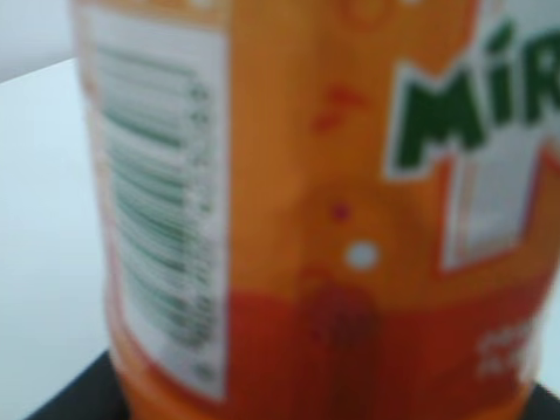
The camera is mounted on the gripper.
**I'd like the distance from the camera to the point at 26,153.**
~34.9cm

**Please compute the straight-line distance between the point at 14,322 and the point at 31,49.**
~37.9cm

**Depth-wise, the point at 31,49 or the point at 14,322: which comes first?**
the point at 14,322

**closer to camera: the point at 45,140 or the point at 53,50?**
the point at 45,140

